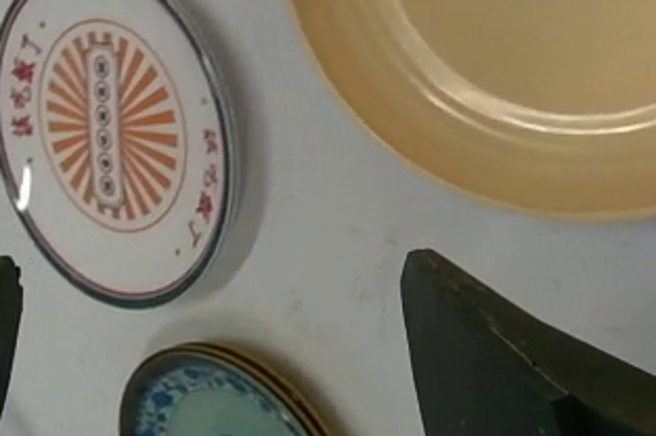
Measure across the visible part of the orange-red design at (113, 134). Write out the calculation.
True span ≈ 10.9 cm
Endpoints: (97, 22), (127, 231)
Span in the image = √((127 - 97)² + (231 - 22)²) = 211 px
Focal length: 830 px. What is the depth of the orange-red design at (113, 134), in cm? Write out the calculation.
Depth = focal length × true span / span in the image = 830 × 10.9 / 211 = 42.9 cm
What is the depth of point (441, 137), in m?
0.292
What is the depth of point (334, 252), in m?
0.366
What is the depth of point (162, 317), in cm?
45.0
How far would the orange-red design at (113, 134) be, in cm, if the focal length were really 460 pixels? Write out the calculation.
Depth = focal length × true span / span in the image = 460 × 10.9 / 211 = 23.8 cm
